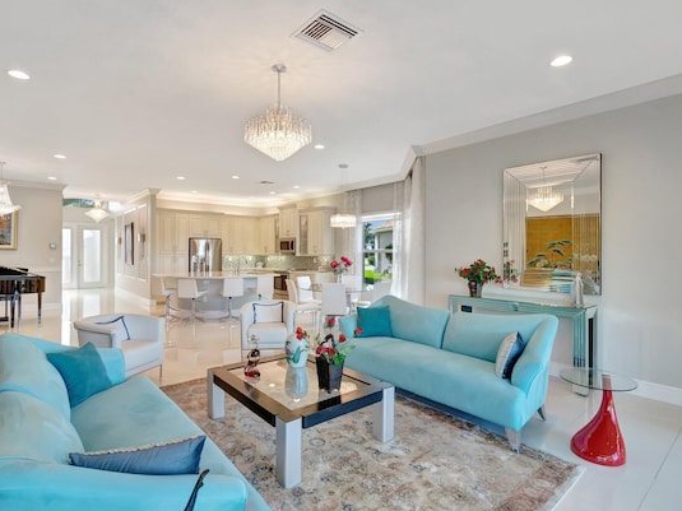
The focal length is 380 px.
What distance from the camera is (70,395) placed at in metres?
2.34

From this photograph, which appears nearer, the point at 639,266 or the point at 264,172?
the point at 639,266

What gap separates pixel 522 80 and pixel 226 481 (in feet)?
12.7

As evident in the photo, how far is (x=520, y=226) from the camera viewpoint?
4.56m

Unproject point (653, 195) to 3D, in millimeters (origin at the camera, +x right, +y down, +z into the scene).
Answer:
(2990, -573, 3723)

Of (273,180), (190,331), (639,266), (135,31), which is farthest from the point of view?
(273,180)

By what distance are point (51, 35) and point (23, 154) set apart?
442 cm

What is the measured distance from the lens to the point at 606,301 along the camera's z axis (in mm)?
3992

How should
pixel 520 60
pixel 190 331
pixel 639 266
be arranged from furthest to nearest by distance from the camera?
pixel 190 331 → pixel 639 266 → pixel 520 60

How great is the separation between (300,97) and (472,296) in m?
3.12

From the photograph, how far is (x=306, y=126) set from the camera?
3503 mm

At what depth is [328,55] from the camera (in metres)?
3.03

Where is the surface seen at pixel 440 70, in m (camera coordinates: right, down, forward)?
(0.86, -1.61, 3.33)

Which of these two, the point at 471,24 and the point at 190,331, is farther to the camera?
the point at 190,331

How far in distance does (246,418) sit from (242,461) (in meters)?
0.64

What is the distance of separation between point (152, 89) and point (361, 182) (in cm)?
522

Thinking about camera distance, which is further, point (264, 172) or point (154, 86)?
point (264, 172)

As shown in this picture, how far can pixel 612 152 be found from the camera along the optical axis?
3945 mm

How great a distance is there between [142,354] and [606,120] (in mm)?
5222

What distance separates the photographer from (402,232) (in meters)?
7.15

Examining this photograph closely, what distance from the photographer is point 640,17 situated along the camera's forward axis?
2.61 metres

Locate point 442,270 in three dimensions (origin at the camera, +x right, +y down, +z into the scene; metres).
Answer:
(1.43, 0.22, 5.39)

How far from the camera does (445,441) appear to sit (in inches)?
111
